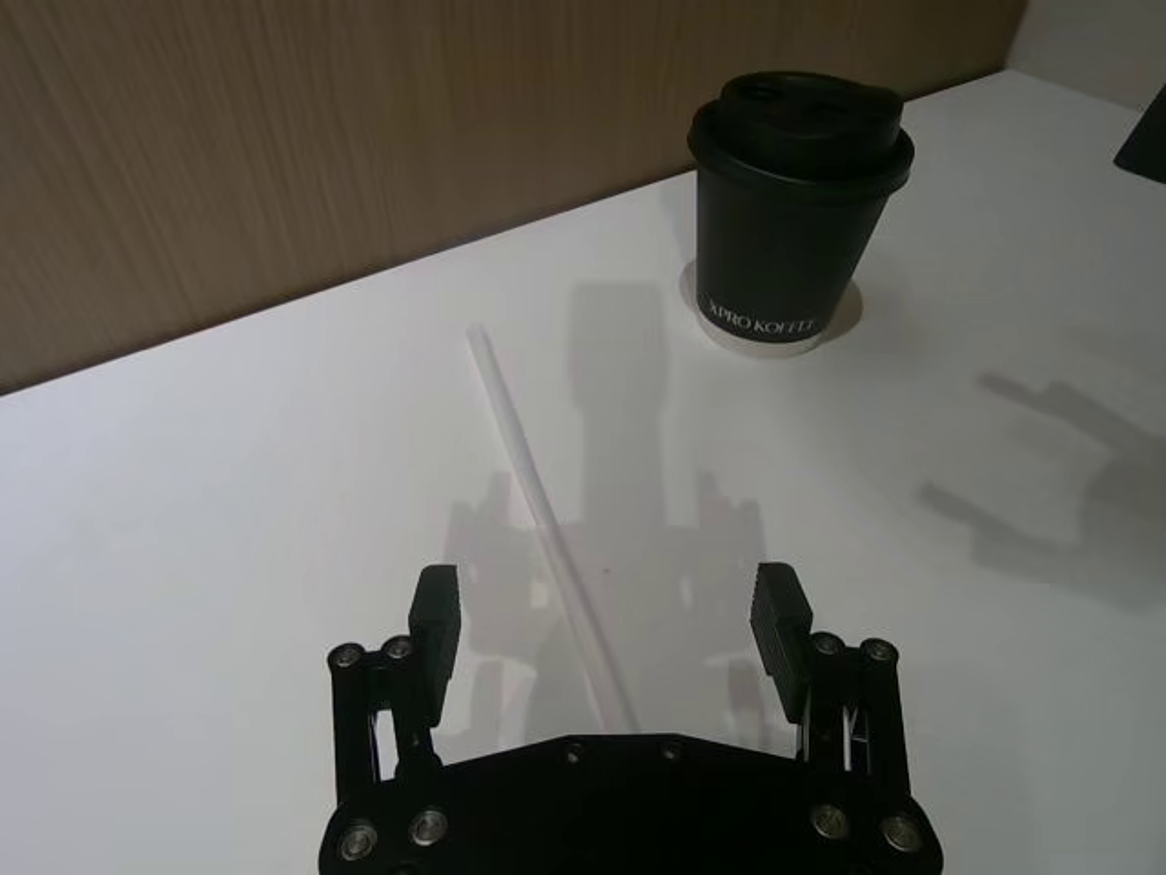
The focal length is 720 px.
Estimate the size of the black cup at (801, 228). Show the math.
Real size ~ 11.5 cm
Opposite edges: (801, 73), (801, 343)
Size in the image = 343 - 73 = 270 px
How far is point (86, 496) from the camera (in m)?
0.28
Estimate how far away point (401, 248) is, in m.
0.40
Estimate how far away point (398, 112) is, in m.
0.35
